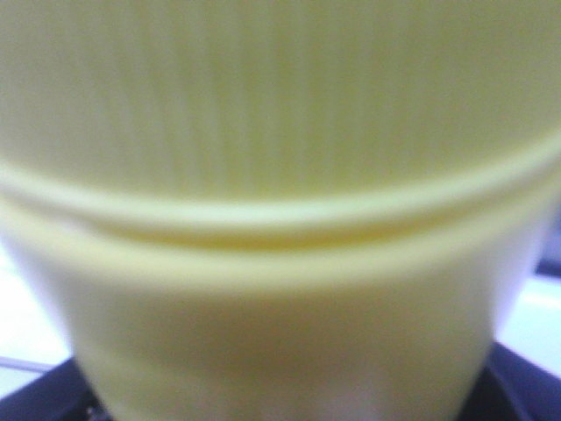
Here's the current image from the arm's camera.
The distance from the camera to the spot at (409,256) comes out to 0.139 m.
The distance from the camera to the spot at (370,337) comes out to 0.085 m.
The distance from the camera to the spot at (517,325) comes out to 0.281 m.
